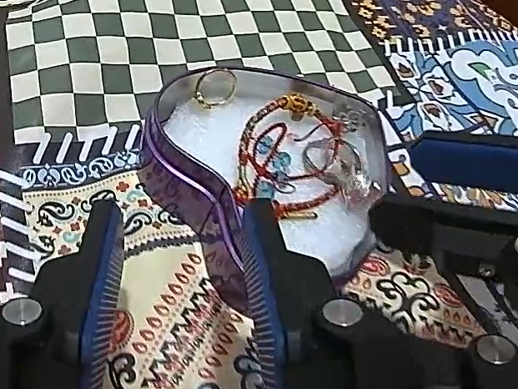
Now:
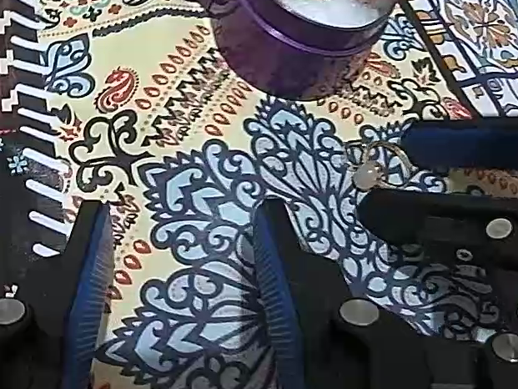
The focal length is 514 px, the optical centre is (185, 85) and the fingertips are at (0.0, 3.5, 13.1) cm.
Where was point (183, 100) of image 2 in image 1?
[177, 344]
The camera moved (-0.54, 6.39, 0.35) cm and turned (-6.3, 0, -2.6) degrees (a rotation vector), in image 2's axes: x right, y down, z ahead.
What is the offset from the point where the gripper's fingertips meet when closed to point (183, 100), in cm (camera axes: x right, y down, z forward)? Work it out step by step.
Match in image 1: (177, 344)
Lens distortion: too large to triangulate
Depth ≈ 16.2 cm
Right of the camera = (x - centre x) * depth / focal length = (183 - 185) * 16.2 / 514 = -0.1 cm
Down from the camera = (y - centre y) * depth / focal length = (100 - 85) * 16.2 / 514 = 0.5 cm
From the fingertips = (right, down, depth) - fingertips = (-0.1, 0.5, 16.2) - (0.0, 3.5, 13.1) = (-0.1, -3.0, 3.1) cm
Between the fingers? no
